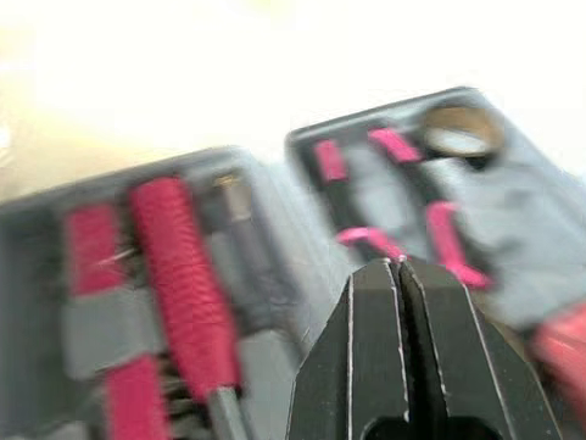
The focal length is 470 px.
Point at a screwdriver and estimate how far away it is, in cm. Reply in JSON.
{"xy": [197, 317], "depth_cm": 16.4}
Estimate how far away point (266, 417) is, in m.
0.150
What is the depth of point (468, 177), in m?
0.215
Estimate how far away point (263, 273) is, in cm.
18.3
